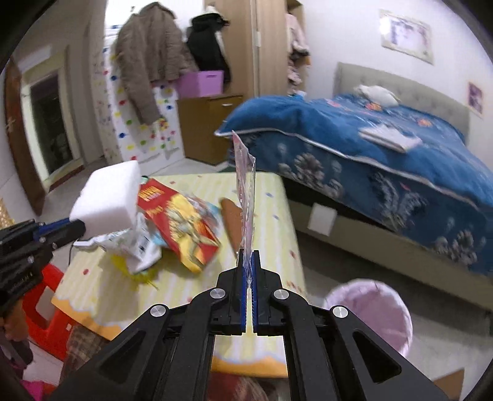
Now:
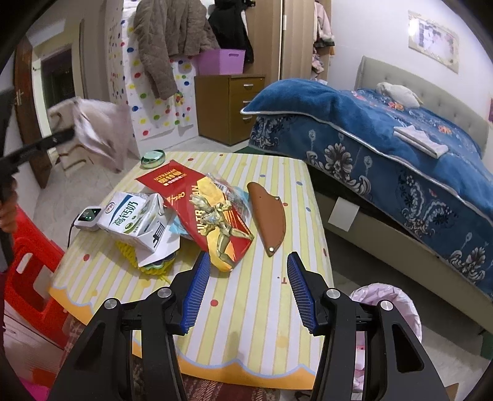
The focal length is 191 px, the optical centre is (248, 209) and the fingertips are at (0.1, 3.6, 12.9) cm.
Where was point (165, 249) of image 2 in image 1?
[150, 259]
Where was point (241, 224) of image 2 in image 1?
[210, 233]
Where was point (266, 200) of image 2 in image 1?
[235, 212]
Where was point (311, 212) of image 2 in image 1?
[280, 220]
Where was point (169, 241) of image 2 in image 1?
[153, 252]
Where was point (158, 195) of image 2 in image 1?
[142, 212]
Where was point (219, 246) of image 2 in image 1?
[190, 251]
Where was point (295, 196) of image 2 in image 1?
[264, 206]
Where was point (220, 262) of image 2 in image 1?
[192, 265]
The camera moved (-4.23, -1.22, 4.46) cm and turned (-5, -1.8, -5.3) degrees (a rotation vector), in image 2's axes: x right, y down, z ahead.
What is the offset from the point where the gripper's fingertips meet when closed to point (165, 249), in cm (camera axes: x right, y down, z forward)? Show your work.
Match in image 1: (150, 259)
Lens distortion: too large to triangulate
Estimated depth: about 21.2 cm
Right of the camera: about -10.1 cm
Down from the camera: about 4.8 cm
From the fingertips = (right, down, depth) - fingertips = (-10.1, 4.8, 21.2) - (0.1, 3.6, 12.9) = (-10.2, 1.2, 8.3) cm
Between the fingers? no
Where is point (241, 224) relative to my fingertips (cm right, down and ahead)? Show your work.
Match in image 1: (210, 233)
Lens distortion: small
Corrected for the turn = (210, 233) rotated by (5, 1.8, 5.3) degrees = (215, 213)
Shift in x = 215 - 241 = -26 px
Pixels from centre = 215 - 248 = -33 px
Depth = (focal length * move right - pixels from centre * move ahead) / shift = (191 * (-4.23) - (-33) * 4.46) / (-26) = (-807.93 - (-147.18)) / (-26) = -660.75 / (-26) = 25.4 cm
Right of the camera = (x - centre x) * depth / focal length = (241 - 248) * 25.4 / 191 = -0.9 cm
Down from the camera = (y - centre y) * depth / focal length = (224 - 209) * 25.4 / 191 = 2.0 cm
From the fingertips = (right, down, depth) - fingertips = (-0.9, 2.0, 25.4) - (0.1, 3.6, 12.9) = (-1.0, -1.6, 12.5) cm
Between the fingers? no
